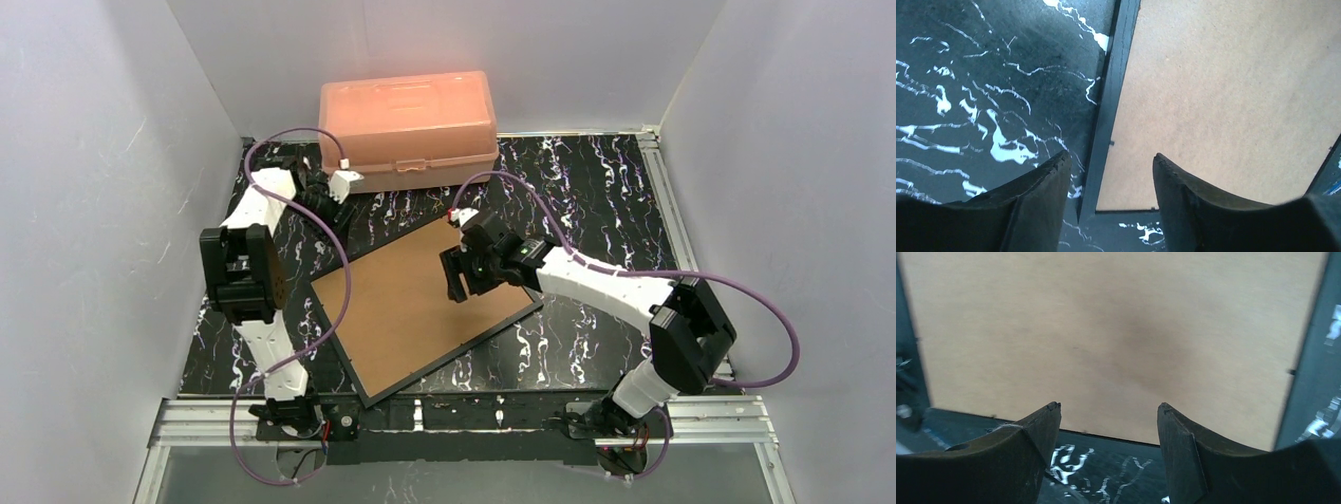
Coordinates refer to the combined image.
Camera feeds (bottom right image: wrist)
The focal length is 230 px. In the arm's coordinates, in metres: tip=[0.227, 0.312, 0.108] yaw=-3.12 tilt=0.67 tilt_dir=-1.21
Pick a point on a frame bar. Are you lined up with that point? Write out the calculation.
Frame bar: at (1310, 357)
Going straight down, the gripper lands at: (1133, 376)
Offset right in the picture ≈ 0.156 m
Offset up in the picture ≈ 0.026 m
Picture right, in the arm's axes = (cos(yaw), sin(yaw)) = (cos(-3.12), sin(-3.12)) = (-1.000, -0.022)
Picture up, in the arm's axes = (-sin(yaw), cos(yaw)) = (0.022, -1.000)
Move = offset right × picture right + offset up × picture up = 0.156 × (-1.000, -0.022) + 0.026 × (0.022, -1.000) = (-0.155, -0.029) m
Goal = tip + move = (0.227, 0.312) + (-0.155, -0.029) = (0.072, 0.283) m
Distance to move = √((-0.155)² + (-0.029)²) = 0.158 m
Lined up (within 0.02 m)? 0.158 ≥ 0.02, so no
